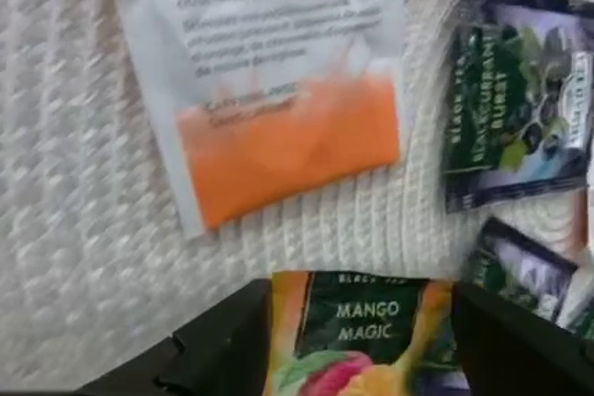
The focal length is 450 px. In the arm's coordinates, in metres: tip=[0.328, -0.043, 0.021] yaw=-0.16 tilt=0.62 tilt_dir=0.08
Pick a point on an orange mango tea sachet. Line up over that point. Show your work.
Orange mango tea sachet: at (349, 377)
Spot straight below the gripper: (345, 291)
Error right in the picture ≈ 0.002 m
Error up in the picture ≈ -0.027 m
Picture right, in the arm's axes = (cos(yaw), sin(yaw)) = (cos(-0.16), sin(-0.16)) = (0.987, -0.159)
Picture up, in the arm's axes = (-sin(yaw), cos(yaw)) = (0.159, 0.987)
Move = error right * picture right + error up * picture up = 0.002 * (0.987, -0.159) + (-0.027) * (0.159, 0.987) = (-0.002, -0.027) m
Target = tip + move = (0.328, -0.043) + (-0.002, -0.027) = (0.326, -0.070) m
Distance to move = sqrt((-0.002)^2 + (-0.027)^2) = 0.027 m
Already lined up (within 0.02 m)? 0.027 >= 0.02, so no
